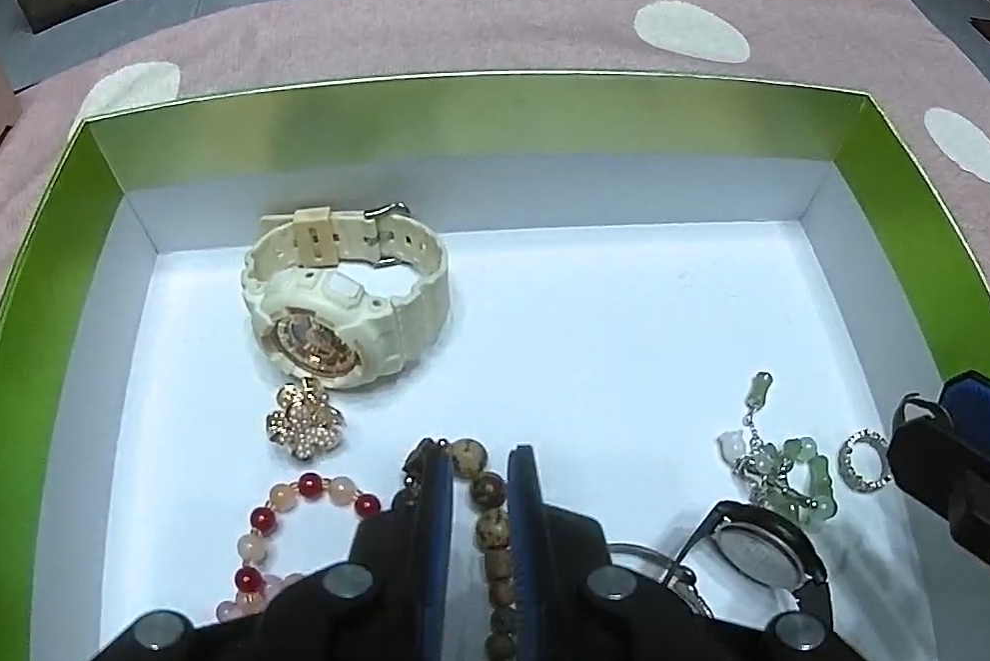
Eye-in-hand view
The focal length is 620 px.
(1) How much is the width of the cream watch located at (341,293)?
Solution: 6.2 centimetres.
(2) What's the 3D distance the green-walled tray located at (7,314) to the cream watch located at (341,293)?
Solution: 9.4 centimetres.
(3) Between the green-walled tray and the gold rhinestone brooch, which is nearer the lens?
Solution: The green-walled tray.
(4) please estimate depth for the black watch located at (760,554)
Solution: 14.4 centimetres.
